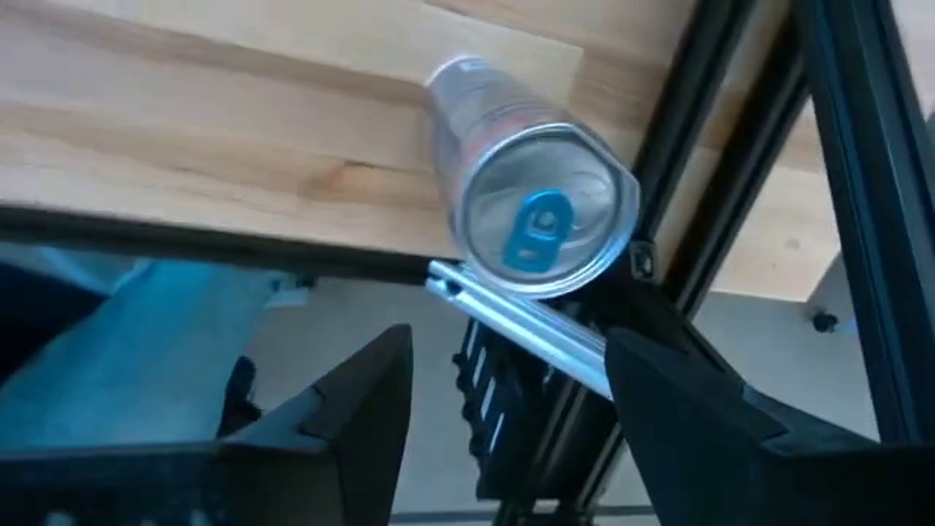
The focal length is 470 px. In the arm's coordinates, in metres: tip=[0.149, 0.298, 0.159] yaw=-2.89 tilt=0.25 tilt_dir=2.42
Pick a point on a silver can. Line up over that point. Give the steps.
Silver can: pixel (541, 190)
Spot straight below the gripper: (496, 265)
Offset right in the image ≈ 0.013 m
Offset up in the image ≈ 0.020 m
Image right, in the arm's axes = (cos(yaw), sin(yaw)) = (cos(-2.89), sin(-2.89)) = (-0.969, -0.249)
Image up, in the arm's axes = (-sin(yaw), cos(yaw)) = (0.249, -0.969)
Move = offset right × image right + offset up × image up = 0.013 × (-0.969, -0.249) + 0.020 × (0.249, -0.969) = (-0.008, -0.023) m
New position = tip + move = (0.149, 0.298) + (-0.008, -0.023) = (0.141, 0.275) m
Length of the move = √((-0.008)² + (-0.023)²) = 0.024 m
Lined up before the move (within 0.02 m)? 0.024 ≥ 0.02, so no
